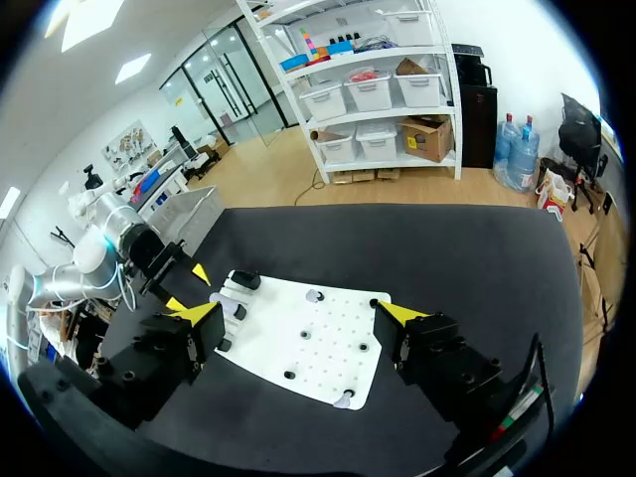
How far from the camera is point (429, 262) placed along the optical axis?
267mm

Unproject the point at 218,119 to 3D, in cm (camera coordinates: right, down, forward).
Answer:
(-185.7, -238.3, 373.0)

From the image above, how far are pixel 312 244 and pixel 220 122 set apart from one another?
4534mm

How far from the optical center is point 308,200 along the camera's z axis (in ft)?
5.861

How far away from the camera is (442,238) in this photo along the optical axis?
0.281 metres

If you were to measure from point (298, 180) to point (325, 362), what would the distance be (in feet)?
6.440

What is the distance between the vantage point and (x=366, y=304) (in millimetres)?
260

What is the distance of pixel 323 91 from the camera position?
116.0cm

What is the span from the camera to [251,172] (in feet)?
8.621

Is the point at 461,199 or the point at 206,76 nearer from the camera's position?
the point at 461,199

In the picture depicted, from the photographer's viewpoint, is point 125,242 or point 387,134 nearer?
point 125,242

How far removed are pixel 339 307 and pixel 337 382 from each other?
104mm

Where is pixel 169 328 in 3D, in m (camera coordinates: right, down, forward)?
(-0.052, 0.037, 0.062)

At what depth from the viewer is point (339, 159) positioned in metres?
1.646

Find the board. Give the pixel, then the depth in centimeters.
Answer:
[309,343], 25.1 centimeters

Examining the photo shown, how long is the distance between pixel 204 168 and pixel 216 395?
4.049 meters

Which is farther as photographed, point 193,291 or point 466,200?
point 466,200

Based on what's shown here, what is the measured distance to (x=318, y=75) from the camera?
1455mm
